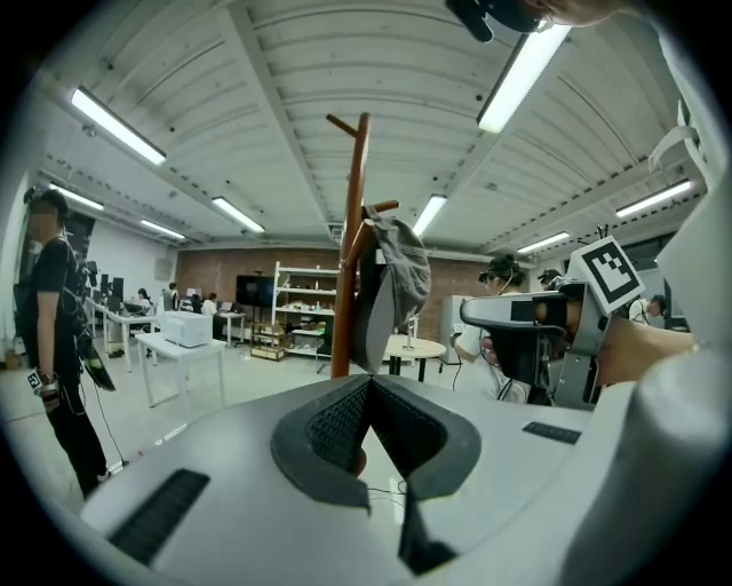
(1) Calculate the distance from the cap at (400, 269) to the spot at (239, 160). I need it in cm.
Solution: 259.9
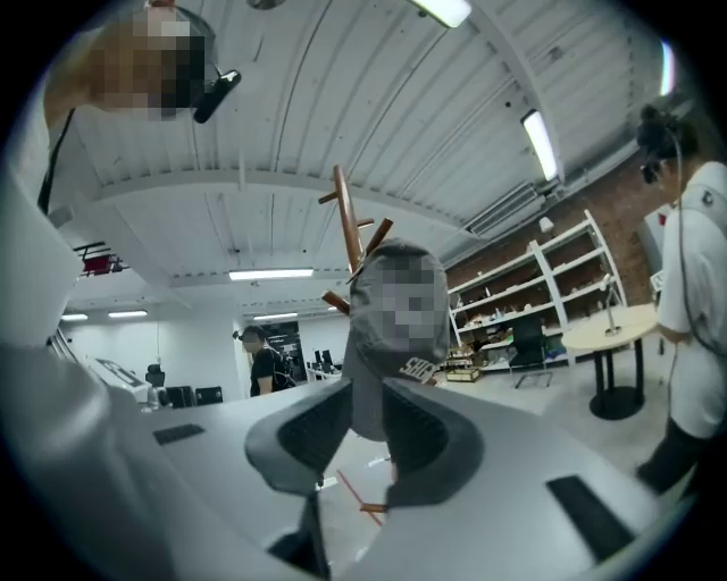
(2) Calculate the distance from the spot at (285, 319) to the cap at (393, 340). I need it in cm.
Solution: 503.0
